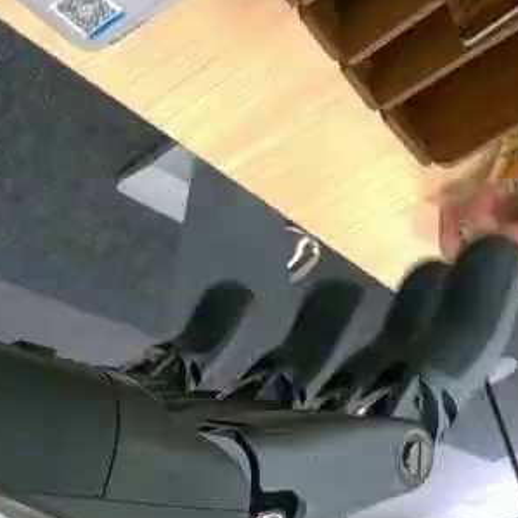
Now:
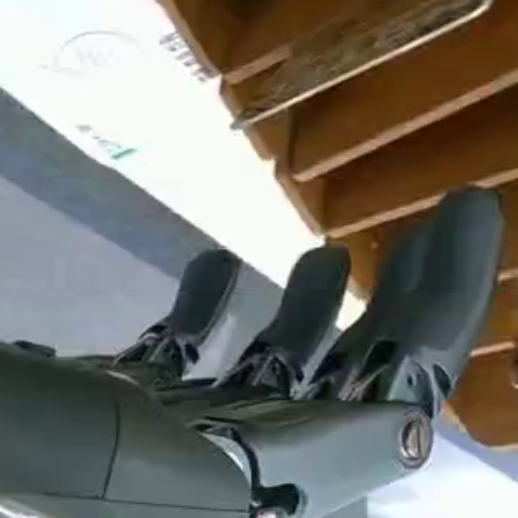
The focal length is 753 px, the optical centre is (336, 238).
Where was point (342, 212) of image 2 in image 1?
out of view
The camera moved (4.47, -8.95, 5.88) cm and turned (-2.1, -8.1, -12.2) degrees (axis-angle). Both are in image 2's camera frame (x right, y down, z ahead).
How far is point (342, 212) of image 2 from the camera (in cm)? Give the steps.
Same point in image 1: out of view, so can't triangulate
Estimated depth ~ 20.1 cm
